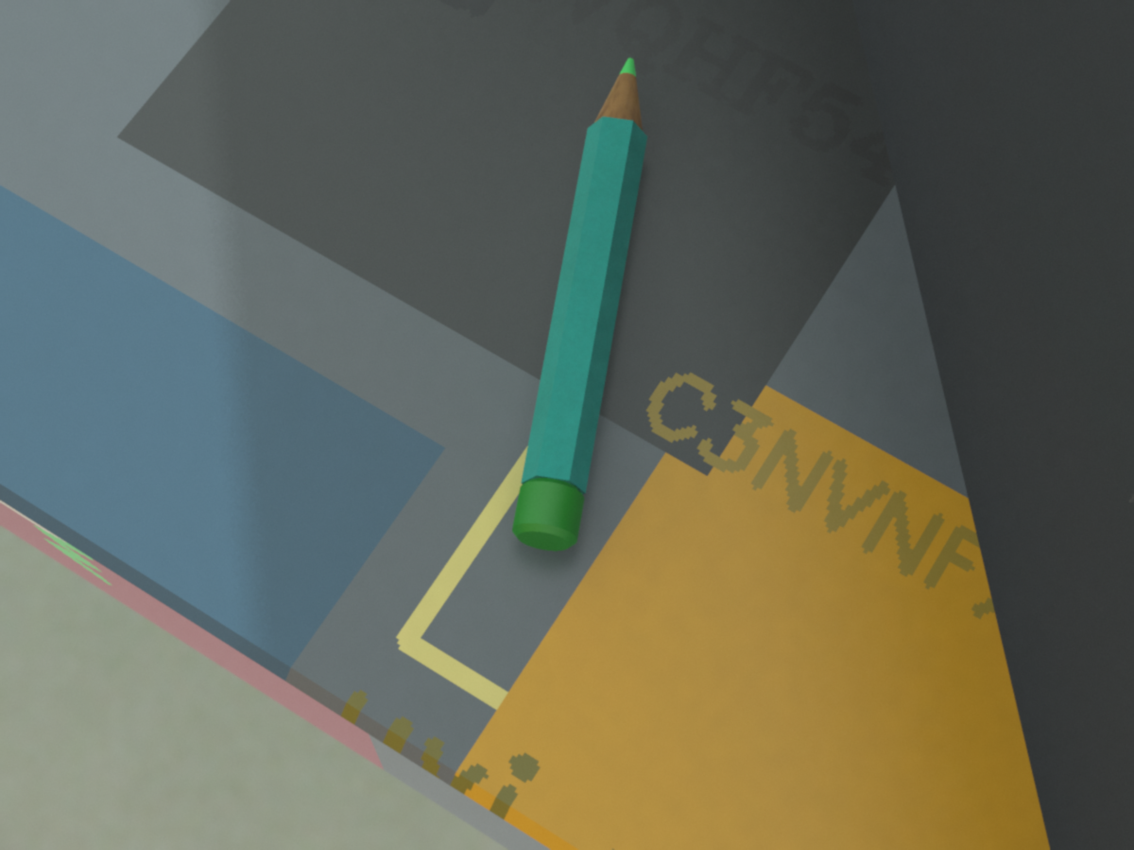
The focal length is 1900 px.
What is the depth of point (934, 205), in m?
0.306
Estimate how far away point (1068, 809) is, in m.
0.274
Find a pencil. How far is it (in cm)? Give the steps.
Location: (582, 324)
Edges: (556, 298), (616, 309)
Apparent size = √((616 − 556)² + (309 − 298)²) = 61 px
Physical size ≈ 1.0 cm
Distance from the camera = focal length × physical size / apparent size = 1900 × 1.0 / 61 = 31.1 cm
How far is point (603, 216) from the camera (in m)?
0.318
